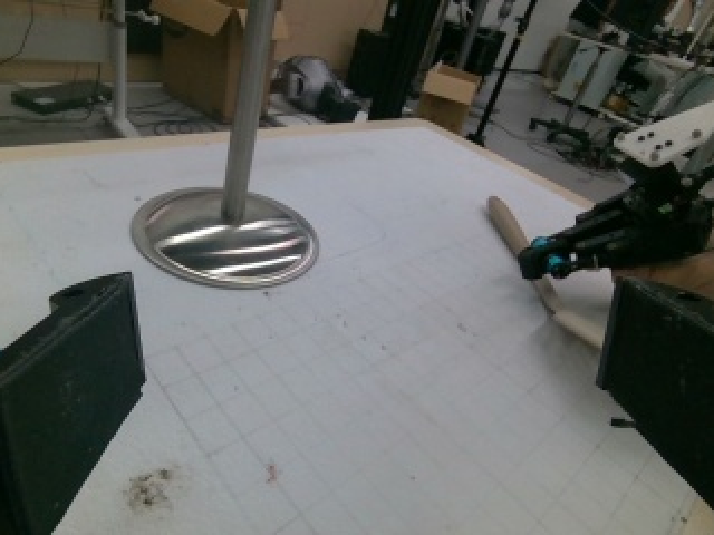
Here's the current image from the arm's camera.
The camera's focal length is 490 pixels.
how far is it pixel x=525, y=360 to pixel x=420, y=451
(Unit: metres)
0.13 metres
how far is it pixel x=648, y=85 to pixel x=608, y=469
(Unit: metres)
4.16 metres
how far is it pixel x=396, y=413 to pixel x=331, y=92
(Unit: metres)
2.40 metres
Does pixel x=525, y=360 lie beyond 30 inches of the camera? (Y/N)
N
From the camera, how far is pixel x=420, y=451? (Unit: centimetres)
27 centimetres
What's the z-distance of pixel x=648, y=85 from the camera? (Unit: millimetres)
3667 millimetres
